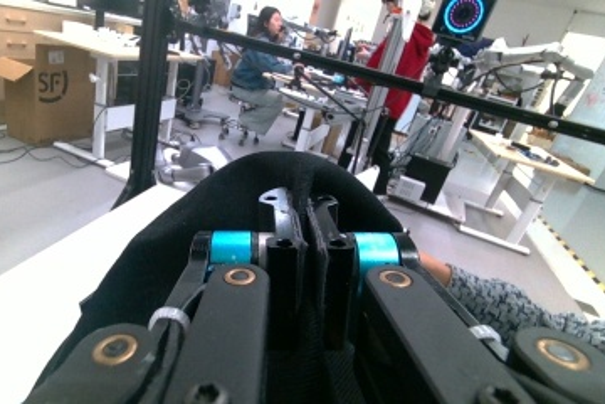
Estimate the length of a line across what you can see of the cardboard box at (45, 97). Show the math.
Actual size ≈ 61.8 cm
Edges: (37, 46), (53, 141)
Size in the image = √((53 - 37)² + (141 - 46)²) = 96 px
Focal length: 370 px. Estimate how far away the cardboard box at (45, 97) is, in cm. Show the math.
Depth = focal length × actual size / size in the image = 370 × 61.8 / 96 = 238.2 cm
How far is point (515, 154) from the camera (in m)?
2.617
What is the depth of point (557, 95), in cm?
278.9
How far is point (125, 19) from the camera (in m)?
3.244
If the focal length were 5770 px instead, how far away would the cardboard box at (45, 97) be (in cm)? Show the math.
Depth = focal length × actual size / size in the image = 5770 × 61.8 / 96 = 3714.4 cm
